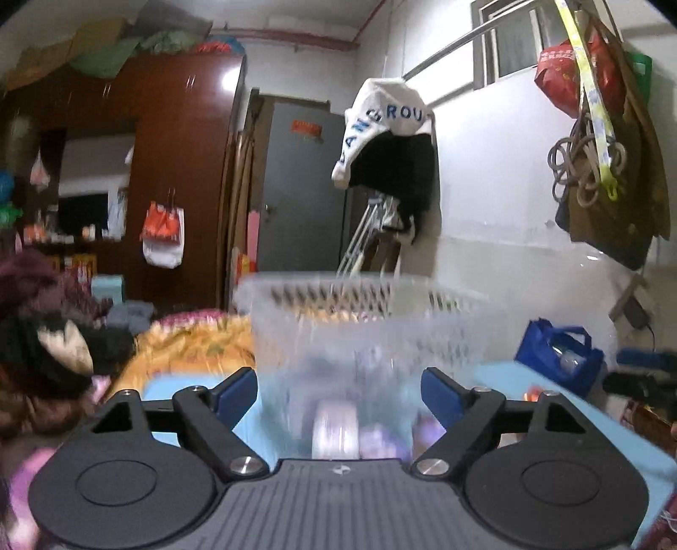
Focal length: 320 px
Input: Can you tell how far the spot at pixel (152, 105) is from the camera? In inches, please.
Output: I'd say 72.0 in.
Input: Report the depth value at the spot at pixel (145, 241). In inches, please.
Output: The spot at pixel (145, 241) sits about 81.4 in away.
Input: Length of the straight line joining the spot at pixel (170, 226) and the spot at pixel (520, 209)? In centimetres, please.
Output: Approximately 221.9 cm.
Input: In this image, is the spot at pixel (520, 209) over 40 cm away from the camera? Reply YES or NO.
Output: YES
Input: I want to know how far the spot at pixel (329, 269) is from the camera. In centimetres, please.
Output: Approximately 291.2 cm.
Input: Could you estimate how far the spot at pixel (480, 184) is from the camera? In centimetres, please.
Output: I'd estimate 112.3 cm.
